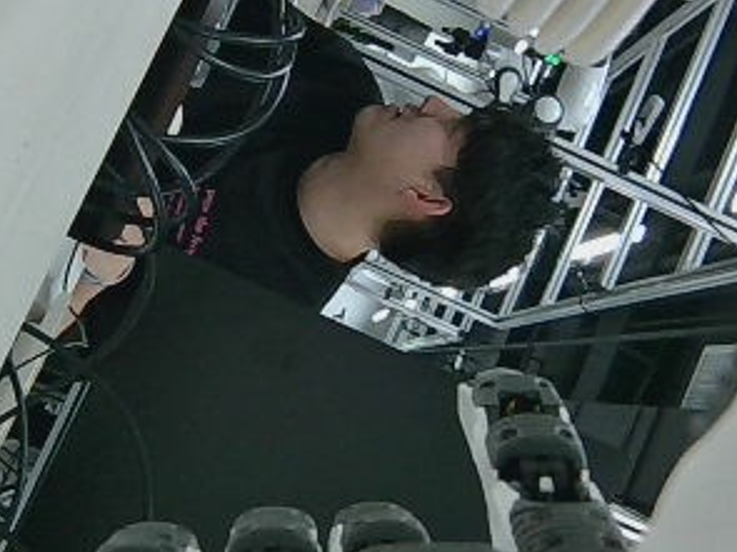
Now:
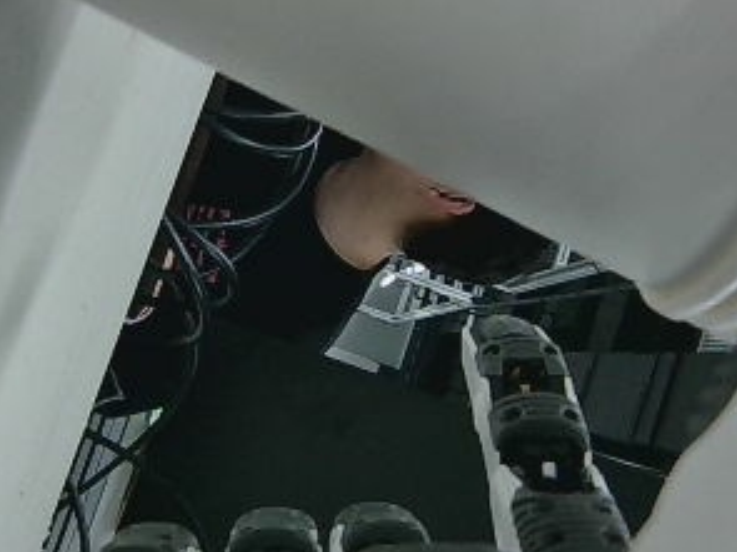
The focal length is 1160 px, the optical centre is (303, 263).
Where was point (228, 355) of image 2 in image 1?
[187, 285]
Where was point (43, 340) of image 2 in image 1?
out of view
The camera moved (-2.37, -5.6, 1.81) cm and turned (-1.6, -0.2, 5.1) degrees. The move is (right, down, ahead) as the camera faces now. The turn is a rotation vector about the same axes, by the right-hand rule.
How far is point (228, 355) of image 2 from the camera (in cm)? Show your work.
In image 1: (187, 285)
Lens distortion: small
Corrected for the turn = (187, 285) rotated by (1.6, 0.2, -5.1) degrees = (192, 263)
Disparity in y = 263 − 355 = -92 px
Pixels from centre = 263 − 263 = 0 px
Depth = (focal length × move down − pixels from centre × move ahead) / disparity = (1160 × (-5.6) − 0 × 1.81) / (-92) = (-6496 − 0) / (-92) = -6496 / (-92) = 70.6 cm
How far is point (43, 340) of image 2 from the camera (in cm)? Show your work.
In image 1: out of view, so can't triangulate
Depth by eye ≈ 31.1 cm
